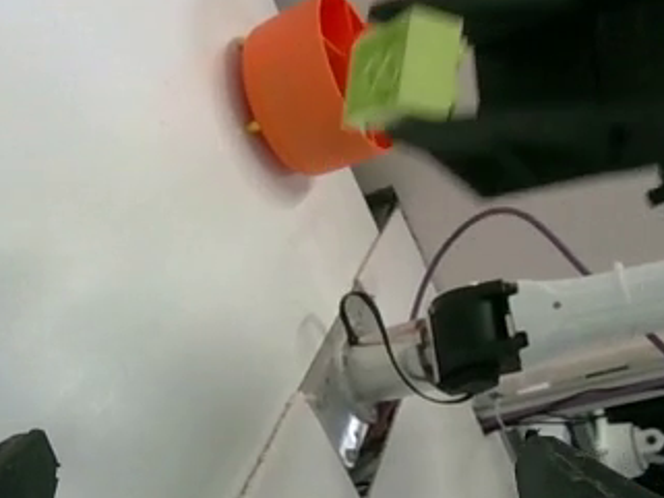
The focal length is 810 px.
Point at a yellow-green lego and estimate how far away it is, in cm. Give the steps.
Position in the image: (404, 69)
Edges: (398, 118), (416, 8)
Span in pixels = √((416 - 398)² + (118 - 8)²) = 111 px
True span ≈ 3.6 cm
Depth = focal length × true span / span in pixels = 810 × 3.6 / 111 = 26.3 cm
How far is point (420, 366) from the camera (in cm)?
71.5
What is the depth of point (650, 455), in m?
1.628
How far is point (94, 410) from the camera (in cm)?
46.0
